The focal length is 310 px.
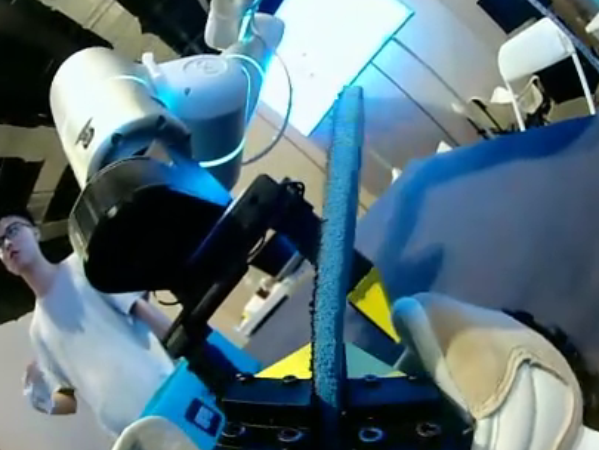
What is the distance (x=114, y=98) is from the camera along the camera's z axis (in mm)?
192

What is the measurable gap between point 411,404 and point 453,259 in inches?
11.42

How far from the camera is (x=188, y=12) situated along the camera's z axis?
10.341ft

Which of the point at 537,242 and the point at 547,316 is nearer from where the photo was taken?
the point at 547,316

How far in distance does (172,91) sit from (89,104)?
0.092 metres

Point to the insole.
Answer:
(339,233)

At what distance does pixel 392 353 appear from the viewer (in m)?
0.286

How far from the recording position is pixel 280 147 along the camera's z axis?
7.492 feet

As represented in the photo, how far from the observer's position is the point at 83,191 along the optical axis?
0.389ft

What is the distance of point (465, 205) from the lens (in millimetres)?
387

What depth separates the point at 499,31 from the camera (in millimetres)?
1724

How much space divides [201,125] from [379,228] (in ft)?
1.625

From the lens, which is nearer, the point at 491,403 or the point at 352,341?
the point at 491,403

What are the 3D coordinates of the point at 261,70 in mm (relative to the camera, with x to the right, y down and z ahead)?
(-72, -270, 499)

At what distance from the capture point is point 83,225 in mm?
114

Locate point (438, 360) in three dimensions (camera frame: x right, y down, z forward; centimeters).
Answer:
(3.7, 3.7, 7.3)

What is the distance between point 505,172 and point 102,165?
0.431 m

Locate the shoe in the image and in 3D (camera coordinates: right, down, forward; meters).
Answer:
(512,409), at (0.053, 0.048, 0.055)

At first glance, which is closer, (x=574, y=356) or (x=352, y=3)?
(x=574, y=356)
